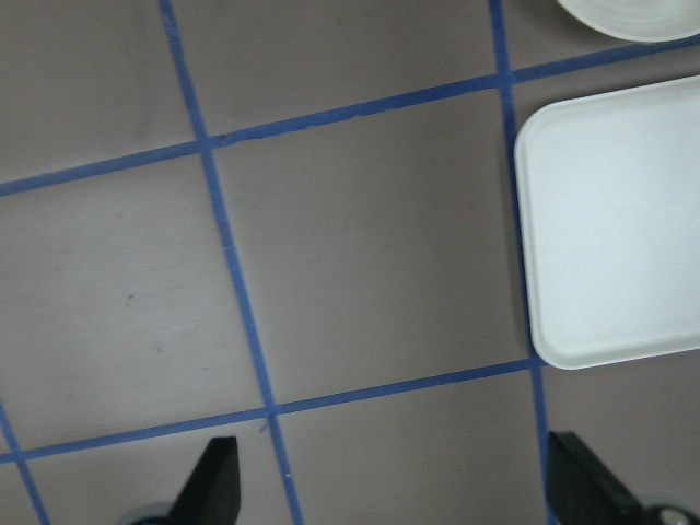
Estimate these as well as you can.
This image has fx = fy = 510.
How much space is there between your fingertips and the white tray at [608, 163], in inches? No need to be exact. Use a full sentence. From the fingertips, the distance to the white tray at [608, 163] comes to 13 in.
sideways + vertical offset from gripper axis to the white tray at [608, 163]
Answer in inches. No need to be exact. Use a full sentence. The alignment correction needed for the white tray at [608, 163] in the end effector's frame is 8 in right and 4 in up.
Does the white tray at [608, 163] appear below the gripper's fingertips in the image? No.
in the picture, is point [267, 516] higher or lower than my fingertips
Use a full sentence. Point [267, 516] is lower in the picture.
